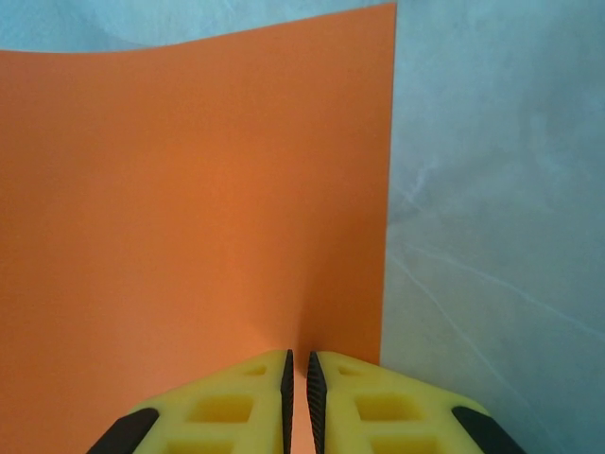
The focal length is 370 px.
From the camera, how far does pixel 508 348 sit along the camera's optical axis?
62mm

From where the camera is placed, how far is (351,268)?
75 millimetres

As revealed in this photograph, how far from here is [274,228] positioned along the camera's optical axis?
82 mm

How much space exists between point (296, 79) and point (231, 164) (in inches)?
0.96

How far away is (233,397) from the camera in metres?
0.070

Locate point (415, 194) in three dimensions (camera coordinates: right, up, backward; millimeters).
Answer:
(20, 6, -64)

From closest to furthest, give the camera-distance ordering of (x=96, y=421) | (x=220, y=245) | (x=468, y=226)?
(x=468, y=226) → (x=220, y=245) → (x=96, y=421)

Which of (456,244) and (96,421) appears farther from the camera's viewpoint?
(96,421)

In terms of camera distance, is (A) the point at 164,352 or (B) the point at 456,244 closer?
(B) the point at 456,244

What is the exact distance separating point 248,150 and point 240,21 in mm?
26

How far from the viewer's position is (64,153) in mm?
113

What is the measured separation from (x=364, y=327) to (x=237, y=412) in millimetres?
30

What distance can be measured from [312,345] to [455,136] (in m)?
0.054

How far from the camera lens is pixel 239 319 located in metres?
0.094

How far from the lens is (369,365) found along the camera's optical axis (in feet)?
0.258

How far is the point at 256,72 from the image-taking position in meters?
0.075

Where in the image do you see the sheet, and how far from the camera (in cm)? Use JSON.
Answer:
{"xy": [190, 189], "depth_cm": 9.3}

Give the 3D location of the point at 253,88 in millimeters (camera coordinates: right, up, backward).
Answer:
(-9, 29, -76)
